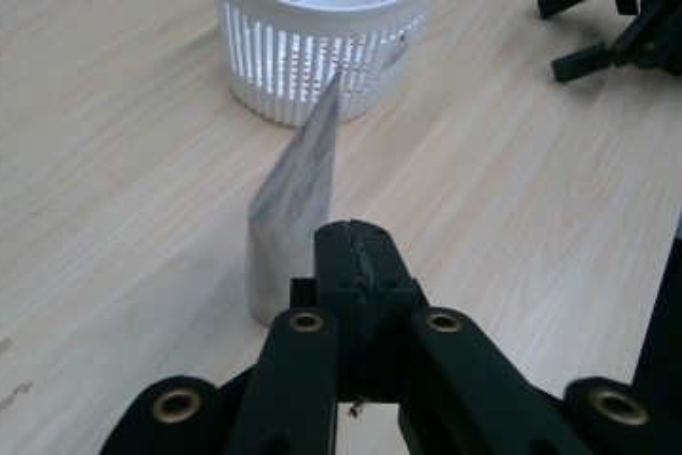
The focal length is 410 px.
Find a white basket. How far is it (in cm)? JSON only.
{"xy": [290, 38], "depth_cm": 23.4}
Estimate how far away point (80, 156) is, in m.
0.28
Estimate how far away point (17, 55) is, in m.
0.32
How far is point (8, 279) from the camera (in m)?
0.23
